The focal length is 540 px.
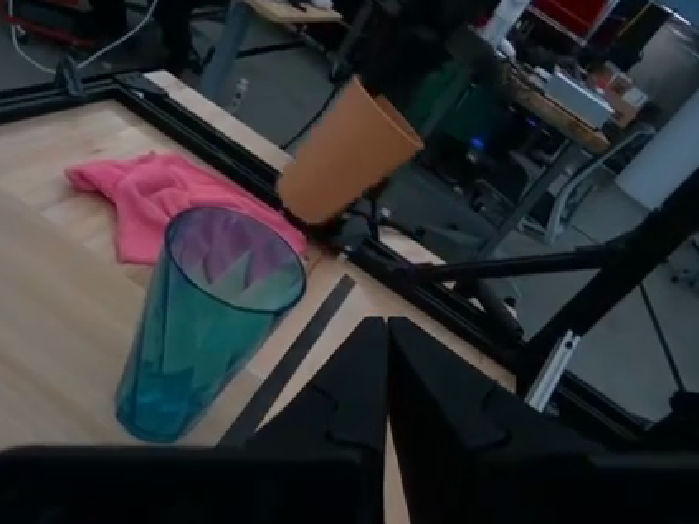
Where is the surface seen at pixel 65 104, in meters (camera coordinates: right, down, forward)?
(-0.384, -0.212, 0.709)

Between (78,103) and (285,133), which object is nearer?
(78,103)

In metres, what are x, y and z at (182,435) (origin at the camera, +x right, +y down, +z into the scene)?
(-0.123, 0.128, 0.392)

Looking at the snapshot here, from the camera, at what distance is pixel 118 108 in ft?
2.573

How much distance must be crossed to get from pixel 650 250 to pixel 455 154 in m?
2.424

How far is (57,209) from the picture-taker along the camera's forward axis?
0.562 metres

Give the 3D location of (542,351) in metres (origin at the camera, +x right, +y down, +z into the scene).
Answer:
(0.277, 0.128, 0.773)

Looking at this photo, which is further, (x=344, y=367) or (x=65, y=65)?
(x=65, y=65)

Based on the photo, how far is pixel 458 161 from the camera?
118.62 inches

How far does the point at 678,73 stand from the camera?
4643mm

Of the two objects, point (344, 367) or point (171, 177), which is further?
point (171, 177)

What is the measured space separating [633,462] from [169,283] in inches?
11.42

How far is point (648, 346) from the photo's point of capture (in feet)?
12.447

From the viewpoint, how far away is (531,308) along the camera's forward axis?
10.183 feet

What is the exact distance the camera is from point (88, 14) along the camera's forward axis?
2.845 metres

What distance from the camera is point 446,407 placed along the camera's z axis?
68mm

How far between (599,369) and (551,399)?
2.603 meters

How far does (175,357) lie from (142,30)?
3.236 m

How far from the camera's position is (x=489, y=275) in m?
0.749

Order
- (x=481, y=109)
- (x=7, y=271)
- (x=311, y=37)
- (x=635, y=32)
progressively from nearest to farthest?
(x=7, y=271), (x=481, y=109), (x=635, y=32), (x=311, y=37)

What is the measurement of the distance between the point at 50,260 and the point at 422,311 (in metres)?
0.512

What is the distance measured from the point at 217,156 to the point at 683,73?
514.4cm

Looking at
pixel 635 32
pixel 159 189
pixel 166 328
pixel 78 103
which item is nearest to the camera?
pixel 166 328
